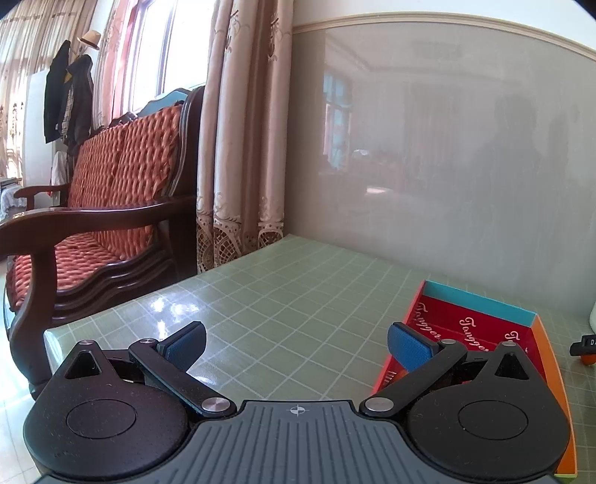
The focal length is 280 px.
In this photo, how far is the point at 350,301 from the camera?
1.231 feet

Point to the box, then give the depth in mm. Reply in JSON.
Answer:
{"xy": [481, 303], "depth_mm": 285}

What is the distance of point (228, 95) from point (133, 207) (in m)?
0.33

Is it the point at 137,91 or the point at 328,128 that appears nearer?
the point at 328,128

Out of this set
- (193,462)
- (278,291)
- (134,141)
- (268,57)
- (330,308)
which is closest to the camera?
(193,462)

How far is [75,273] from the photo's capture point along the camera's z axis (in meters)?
0.61

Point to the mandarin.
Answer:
(589,359)

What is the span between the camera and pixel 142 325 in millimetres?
277

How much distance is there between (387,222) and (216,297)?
38.0 centimetres

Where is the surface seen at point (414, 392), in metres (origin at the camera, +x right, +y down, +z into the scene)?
(0.032, 0.037, 0.064)

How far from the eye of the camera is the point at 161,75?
1048mm

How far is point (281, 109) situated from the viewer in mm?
557

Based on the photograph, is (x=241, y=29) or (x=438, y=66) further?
(x=241, y=29)

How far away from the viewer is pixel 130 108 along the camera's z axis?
137.6cm

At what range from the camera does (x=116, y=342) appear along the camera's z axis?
24.2 cm

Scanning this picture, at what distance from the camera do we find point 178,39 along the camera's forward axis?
946 mm

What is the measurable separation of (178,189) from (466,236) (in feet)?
2.27

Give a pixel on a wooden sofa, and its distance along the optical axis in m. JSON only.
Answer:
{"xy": [111, 193], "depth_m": 0.906}

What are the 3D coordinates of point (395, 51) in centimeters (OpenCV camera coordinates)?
(20.5, -43.4, 44.1)

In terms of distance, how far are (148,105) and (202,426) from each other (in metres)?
1.17

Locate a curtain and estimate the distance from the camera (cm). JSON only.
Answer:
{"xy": [238, 149], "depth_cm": 56.7}
